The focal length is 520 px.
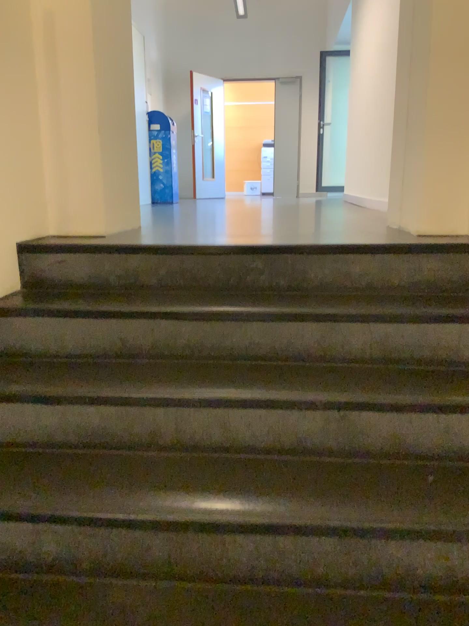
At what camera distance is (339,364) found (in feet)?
5.07

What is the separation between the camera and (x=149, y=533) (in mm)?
1171

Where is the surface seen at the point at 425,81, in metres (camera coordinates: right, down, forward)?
(0.73, -0.86, 1.99)

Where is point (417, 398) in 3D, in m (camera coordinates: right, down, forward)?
(0.48, 0.24, 1.35)

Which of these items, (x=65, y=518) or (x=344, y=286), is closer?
(x=65, y=518)

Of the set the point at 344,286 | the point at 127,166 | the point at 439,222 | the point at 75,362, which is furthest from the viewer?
the point at 127,166

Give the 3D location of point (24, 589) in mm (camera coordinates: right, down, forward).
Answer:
(-455, 616, 1136)

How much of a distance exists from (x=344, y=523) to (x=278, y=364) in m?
0.53

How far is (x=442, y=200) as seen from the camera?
76.6 inches

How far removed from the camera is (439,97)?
75.4 inches

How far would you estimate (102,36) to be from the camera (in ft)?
7.20

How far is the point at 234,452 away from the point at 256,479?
0.42ft

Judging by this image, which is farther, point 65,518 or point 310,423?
point 310,423

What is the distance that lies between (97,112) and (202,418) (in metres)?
1.37

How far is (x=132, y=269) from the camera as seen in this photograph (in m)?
1.87

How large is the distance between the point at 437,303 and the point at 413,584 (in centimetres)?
86

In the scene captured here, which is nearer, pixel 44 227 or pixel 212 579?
pixel 212 579

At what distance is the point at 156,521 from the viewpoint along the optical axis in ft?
3.81

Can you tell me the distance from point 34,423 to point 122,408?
10.1 inches

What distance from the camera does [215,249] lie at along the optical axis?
72.4 inches

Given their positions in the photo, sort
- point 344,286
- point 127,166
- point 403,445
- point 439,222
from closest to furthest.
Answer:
point 403,445
point 344,286
point 439,222
point 127,166

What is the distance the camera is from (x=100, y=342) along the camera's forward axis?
1646mm

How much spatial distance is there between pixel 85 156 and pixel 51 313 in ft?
2.38
